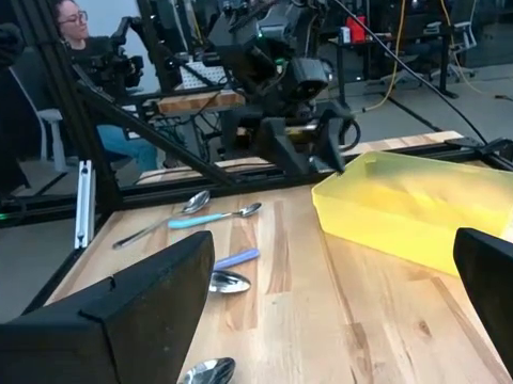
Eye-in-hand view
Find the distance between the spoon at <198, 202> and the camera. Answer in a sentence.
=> The scene depth at the spoon at <198, 202> is 24.5 inches.
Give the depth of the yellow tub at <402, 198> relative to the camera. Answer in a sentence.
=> Along the camera's viewing axis, the yellow tub at <402, 198> is 23.3 inches out.
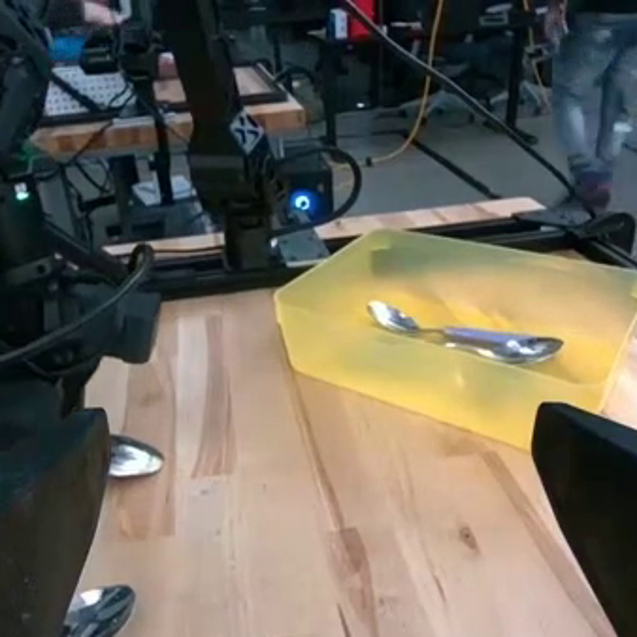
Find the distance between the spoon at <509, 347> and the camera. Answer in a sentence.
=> The scene depth at the spoon at <509, 347> is 19.6 inches.
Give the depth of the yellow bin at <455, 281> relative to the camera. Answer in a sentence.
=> Along the camera's viewing axis, the yellow bin at <455, 281> is 23.4 inches out.
